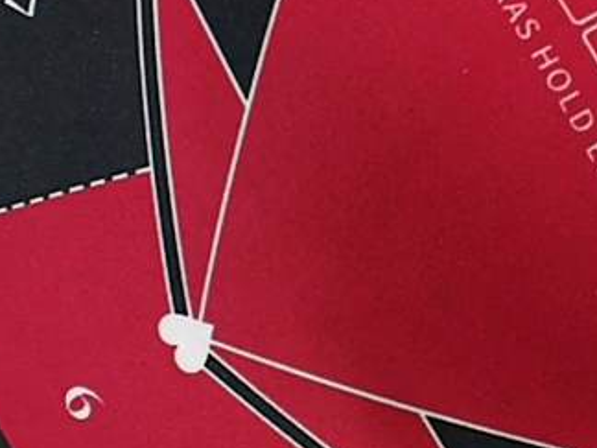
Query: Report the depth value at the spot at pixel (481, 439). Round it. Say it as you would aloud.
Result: Fourteen centimetres.
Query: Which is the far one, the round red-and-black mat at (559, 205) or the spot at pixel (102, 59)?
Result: The spot at pixel (102, 59).
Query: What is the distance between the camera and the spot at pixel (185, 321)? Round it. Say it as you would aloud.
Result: Sixteen centimetres.
